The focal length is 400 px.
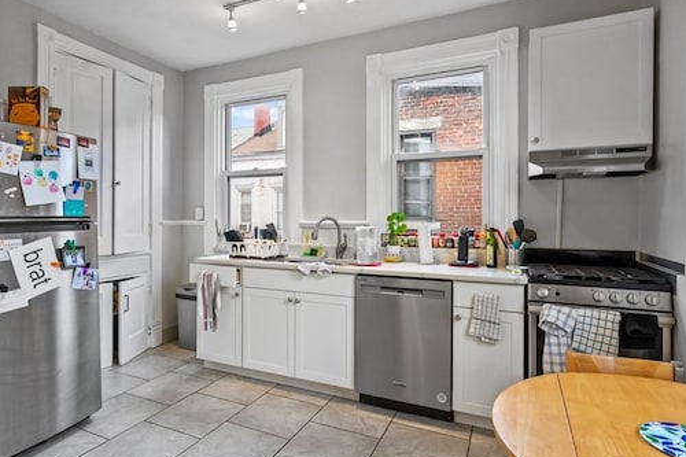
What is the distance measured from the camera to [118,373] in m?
3.08

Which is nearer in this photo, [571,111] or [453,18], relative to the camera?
[571,111]

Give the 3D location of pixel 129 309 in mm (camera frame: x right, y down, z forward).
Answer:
(-1880, 712, 3371)

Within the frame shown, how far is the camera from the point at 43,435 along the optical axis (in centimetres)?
200

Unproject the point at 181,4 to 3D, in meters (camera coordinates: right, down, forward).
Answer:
(-1.17, -1.61, 2.82)

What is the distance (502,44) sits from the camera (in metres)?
2.95

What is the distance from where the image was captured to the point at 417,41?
126 inches

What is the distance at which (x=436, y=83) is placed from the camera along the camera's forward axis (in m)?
3.25

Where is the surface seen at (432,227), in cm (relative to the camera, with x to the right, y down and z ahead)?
(64, -1, 302)

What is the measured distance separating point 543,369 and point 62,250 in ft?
8.78

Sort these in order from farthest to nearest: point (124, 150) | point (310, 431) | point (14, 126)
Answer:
1. point (124, 150)
2. point (310, 431)
3. point (14, 126)

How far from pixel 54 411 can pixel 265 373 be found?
1.41m

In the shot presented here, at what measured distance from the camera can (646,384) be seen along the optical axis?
1306mm

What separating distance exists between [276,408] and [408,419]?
2.80ft

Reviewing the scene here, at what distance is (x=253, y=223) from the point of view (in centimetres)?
392

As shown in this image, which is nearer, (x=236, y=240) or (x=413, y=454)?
(x=413, y=454)

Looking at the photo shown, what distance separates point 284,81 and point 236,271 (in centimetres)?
177

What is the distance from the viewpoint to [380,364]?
263 cm

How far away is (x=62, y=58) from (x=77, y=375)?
2.34 m

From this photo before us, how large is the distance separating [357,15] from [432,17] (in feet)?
1.89

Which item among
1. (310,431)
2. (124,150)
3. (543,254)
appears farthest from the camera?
(124,150)

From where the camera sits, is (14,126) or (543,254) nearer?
(14,126)

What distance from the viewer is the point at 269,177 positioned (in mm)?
3796
